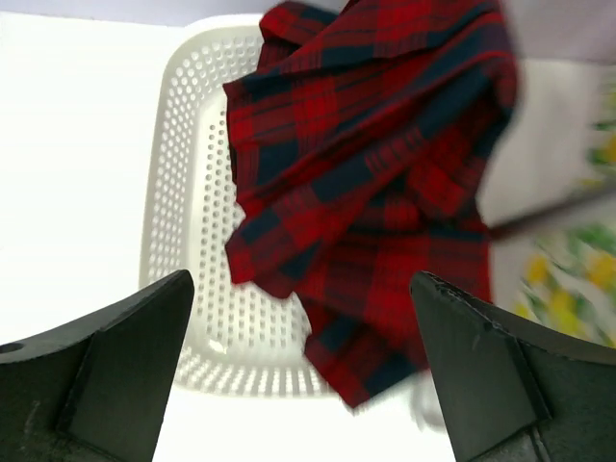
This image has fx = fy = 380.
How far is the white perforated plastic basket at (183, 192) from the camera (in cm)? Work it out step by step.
True size ~ 32.4 cm
Edges: (178, 49), (246, 395)
Size in the image = sqrt((246 - 178)**2 + (395 - 49)**2) = 353 px
Depth = focal length * true size / size in the image = 380 * 32.4 / 353 = 34.9 cm
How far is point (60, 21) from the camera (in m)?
0.454
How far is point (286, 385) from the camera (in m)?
0.327
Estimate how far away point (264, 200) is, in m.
0.320
